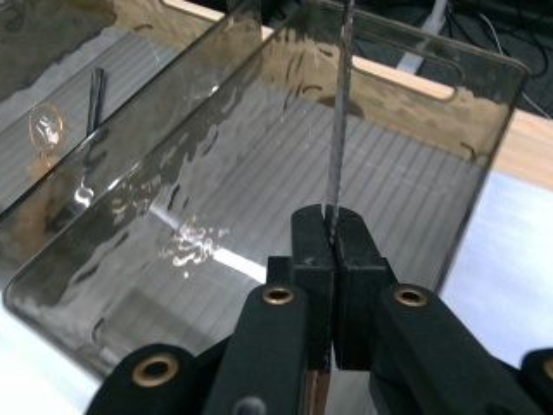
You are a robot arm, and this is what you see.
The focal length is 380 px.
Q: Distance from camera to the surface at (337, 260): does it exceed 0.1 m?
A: nope
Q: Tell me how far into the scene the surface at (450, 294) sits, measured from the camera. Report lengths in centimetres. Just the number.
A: 22.5
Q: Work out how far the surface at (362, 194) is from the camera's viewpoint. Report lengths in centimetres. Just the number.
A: 26.5
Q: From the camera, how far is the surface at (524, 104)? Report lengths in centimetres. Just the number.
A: 120.8
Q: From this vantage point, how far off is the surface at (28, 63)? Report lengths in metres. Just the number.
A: 0.307
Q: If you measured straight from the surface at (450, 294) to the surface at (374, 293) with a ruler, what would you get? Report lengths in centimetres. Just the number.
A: 17.4
